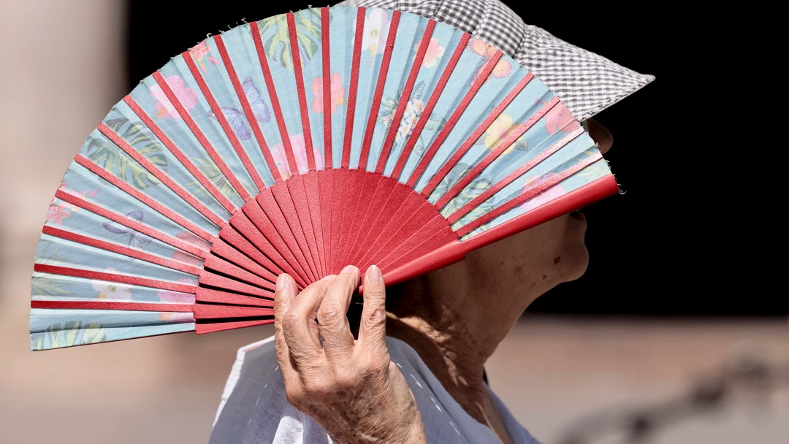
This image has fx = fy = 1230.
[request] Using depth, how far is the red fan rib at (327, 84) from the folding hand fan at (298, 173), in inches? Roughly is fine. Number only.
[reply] 3
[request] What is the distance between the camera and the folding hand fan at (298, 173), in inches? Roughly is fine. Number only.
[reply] 36
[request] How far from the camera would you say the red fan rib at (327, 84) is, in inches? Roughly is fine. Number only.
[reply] 37
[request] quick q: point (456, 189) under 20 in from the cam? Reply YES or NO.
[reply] NO
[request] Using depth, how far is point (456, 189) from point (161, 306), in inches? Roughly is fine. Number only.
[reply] 9
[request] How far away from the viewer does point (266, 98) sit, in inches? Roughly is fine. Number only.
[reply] 37
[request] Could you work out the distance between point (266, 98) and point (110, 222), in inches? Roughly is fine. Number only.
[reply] 6
